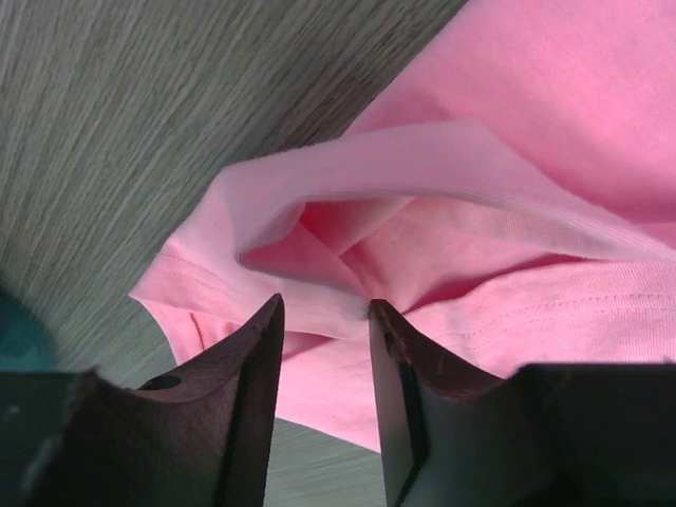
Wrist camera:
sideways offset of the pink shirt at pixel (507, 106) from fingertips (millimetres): right: 50
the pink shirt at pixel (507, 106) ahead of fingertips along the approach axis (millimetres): 23
